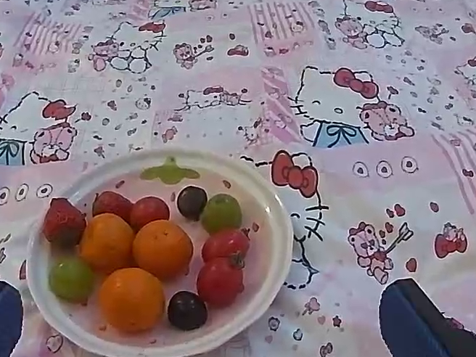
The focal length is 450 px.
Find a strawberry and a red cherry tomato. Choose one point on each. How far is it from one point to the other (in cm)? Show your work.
Strawberry: at (63, 224), depth: about 32.8 cm
Red cherry tomato: at (220, 279), depth: about 29.2 cm
Gap across the image: about 12.2 cm
Depth gap = 32.8 - 29.2 = 3.6 cm
Total distance = sqrt(gap across the image^2 + depth gap^2) = sqrt(12.2^2 + 3.6^2) = 12.7 cm
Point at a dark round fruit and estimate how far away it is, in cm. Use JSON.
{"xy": [188, 309], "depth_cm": 28.6}
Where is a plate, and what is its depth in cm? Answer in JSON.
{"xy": [139, 175], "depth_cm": 39.2}
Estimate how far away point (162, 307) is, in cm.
28.2
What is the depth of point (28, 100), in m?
0.497
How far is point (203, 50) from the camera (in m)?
0.558
